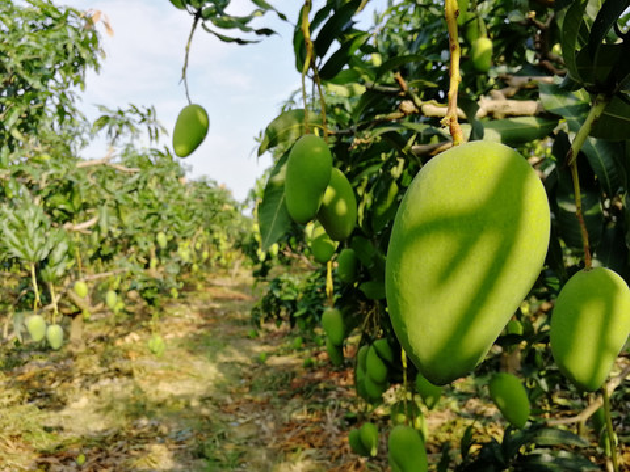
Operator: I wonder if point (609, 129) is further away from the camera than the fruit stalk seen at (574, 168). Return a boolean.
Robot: true
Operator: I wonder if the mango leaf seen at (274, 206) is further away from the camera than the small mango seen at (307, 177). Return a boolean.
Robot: true
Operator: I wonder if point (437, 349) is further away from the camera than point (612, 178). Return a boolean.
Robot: false
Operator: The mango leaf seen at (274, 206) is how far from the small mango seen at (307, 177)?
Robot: 175 mm or so.
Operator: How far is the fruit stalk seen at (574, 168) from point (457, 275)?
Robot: Best guess: 178 mm.
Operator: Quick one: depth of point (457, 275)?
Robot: About 466 mm from the camera.
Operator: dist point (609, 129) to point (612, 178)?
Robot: ~261 mm
